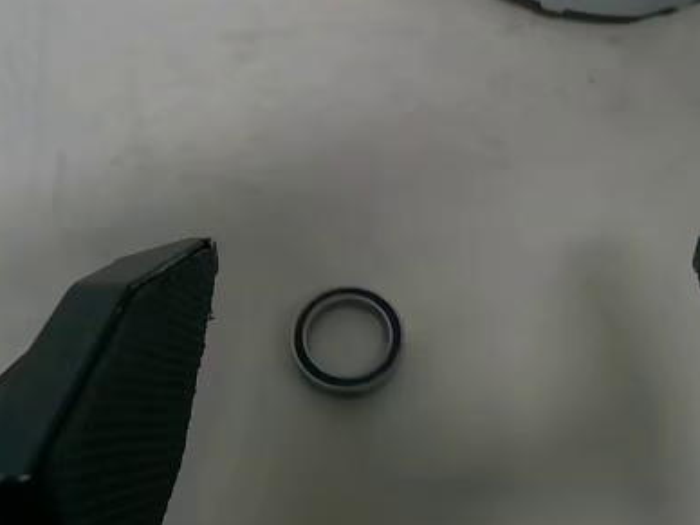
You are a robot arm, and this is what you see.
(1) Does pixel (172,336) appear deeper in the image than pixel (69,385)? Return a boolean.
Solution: True
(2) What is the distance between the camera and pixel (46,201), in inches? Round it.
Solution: 6
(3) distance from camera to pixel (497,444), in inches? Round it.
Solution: 5
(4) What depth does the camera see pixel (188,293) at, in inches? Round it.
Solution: 4
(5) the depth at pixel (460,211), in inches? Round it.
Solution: 5
